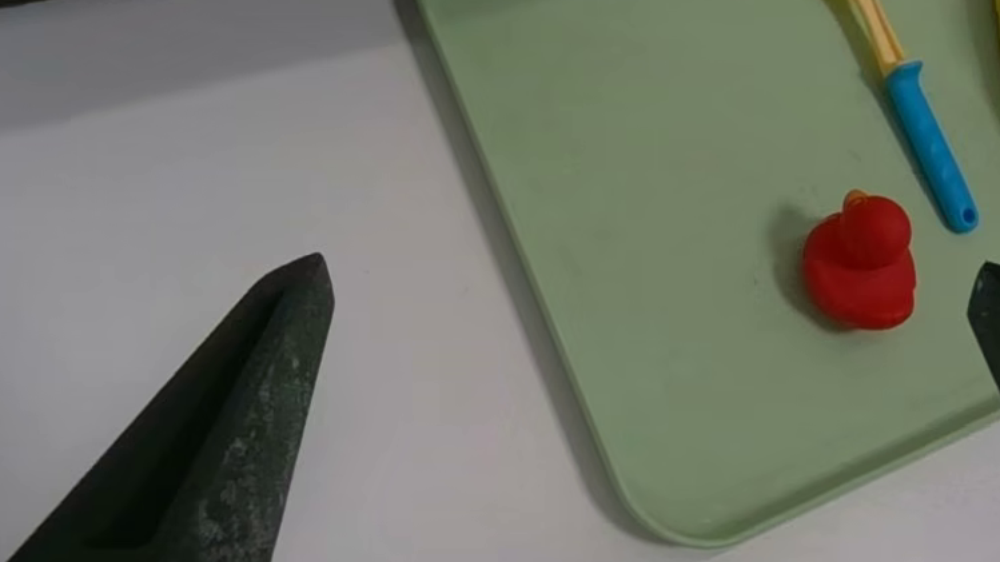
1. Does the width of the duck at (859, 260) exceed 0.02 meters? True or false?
true
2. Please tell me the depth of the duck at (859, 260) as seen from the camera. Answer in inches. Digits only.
12.8
